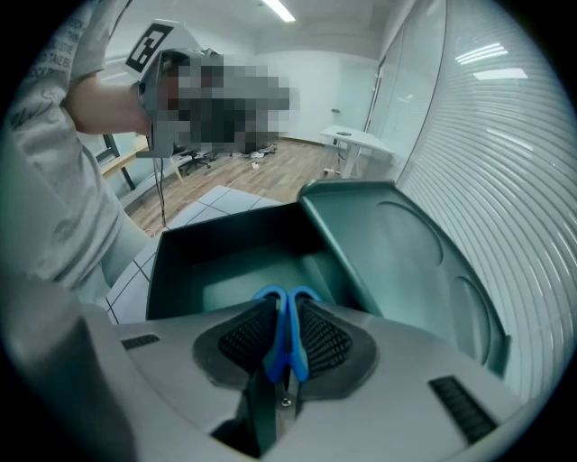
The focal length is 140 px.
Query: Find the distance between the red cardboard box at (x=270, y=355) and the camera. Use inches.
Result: Not found.
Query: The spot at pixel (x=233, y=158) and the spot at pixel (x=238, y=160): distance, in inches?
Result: 6.0 inches.
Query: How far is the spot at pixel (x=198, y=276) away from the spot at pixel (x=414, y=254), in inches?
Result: 8.0 inches.
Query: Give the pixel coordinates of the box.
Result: (x=179, y=243)
